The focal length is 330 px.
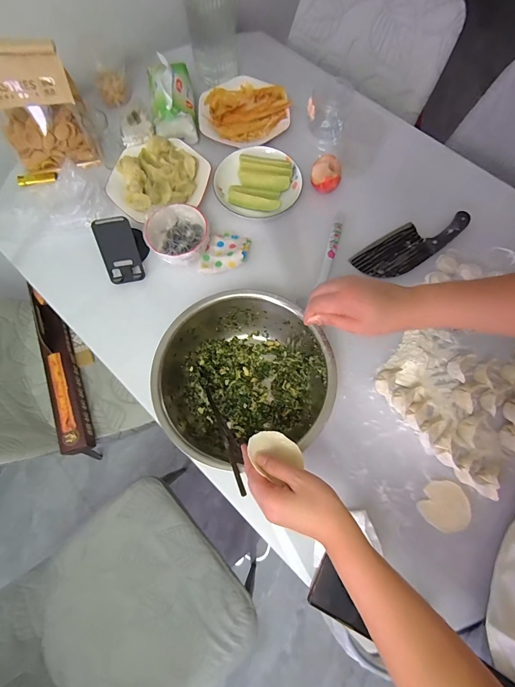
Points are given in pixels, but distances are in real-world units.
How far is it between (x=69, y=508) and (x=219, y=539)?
64.5cm

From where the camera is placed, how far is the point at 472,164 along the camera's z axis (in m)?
0.733

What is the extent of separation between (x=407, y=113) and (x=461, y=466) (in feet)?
2.666

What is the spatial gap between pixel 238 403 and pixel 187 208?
382 millimetres

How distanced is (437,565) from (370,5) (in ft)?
3.875

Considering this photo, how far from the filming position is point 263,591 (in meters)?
1.163

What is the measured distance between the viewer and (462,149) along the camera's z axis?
0.754 metres

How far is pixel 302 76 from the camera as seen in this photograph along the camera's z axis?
87.5 cm

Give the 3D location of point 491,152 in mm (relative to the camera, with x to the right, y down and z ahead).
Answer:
(528, -431, 736)

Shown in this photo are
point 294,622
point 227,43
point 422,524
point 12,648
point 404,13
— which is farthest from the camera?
point 294,622

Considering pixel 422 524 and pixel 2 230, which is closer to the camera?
pixel 422 524

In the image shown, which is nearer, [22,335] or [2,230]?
[2,230]

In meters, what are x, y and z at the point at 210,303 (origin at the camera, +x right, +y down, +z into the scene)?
(-0.076, -0.065, 0.525)

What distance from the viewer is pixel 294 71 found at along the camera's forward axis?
87.5 centimetres

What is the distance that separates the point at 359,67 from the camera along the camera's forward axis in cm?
82.4

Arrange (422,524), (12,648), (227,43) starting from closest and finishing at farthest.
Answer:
(422,524)
(12,648)
(227,43)

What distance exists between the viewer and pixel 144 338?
59.3 centimetres

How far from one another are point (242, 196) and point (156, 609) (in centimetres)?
91.2

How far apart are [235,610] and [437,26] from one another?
1.371 m

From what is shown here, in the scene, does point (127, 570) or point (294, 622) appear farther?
point (294, 622)

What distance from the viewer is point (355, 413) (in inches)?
22.25

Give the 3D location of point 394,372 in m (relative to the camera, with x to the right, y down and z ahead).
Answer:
(0.231, 0.050, 0.551)

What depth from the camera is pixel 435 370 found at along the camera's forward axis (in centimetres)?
58.3
